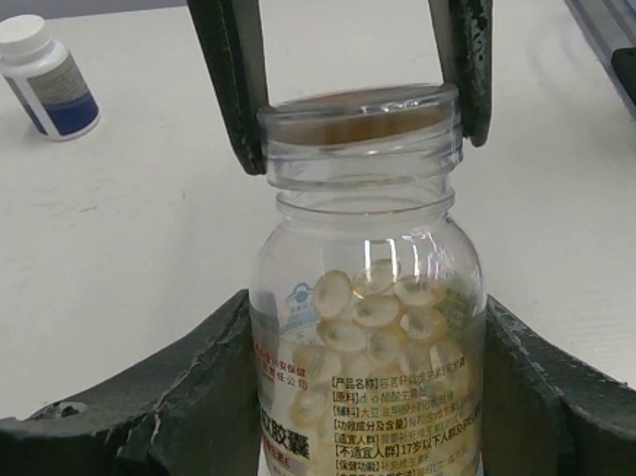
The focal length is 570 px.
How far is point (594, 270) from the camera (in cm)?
35.1
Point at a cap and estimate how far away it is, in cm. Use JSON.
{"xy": [21, 35], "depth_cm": 40.6}
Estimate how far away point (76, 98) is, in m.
0.447
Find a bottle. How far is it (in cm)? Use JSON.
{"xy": [367, 299], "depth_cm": 10.2}
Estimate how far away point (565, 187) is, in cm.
39.8
